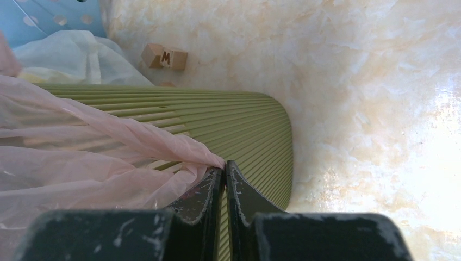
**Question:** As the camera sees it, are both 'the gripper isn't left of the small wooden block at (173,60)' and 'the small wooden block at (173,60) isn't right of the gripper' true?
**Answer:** yes

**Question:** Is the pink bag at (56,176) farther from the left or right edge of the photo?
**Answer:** right

